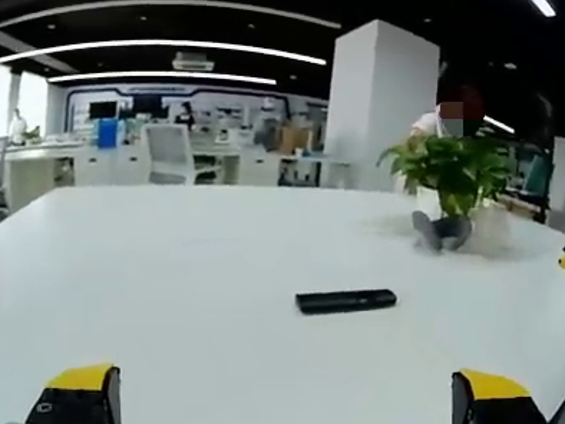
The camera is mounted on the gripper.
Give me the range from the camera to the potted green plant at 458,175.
68.0 centimetres
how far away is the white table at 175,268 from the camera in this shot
46.8 centimetres
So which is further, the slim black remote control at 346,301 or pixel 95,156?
pixel 95,156
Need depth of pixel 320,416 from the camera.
22.1 centimetres
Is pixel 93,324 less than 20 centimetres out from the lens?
no
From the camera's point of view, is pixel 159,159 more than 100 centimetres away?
yes
